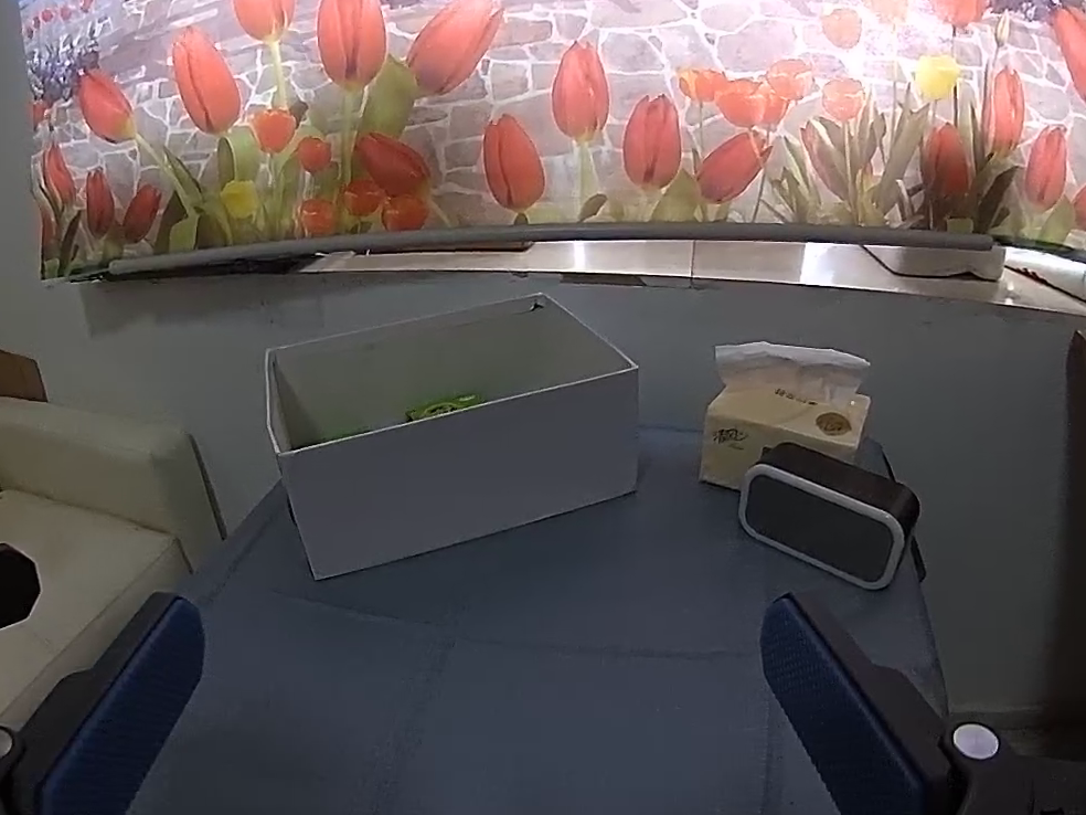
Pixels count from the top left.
### A hand reaching in from which edge of the photo is more likely to knock the cream tissue pack, left or right?
Right.

### Hit the cream tissue pack sideways toward the nearest side edge of the frame. Which way is that, left or right?
Right.

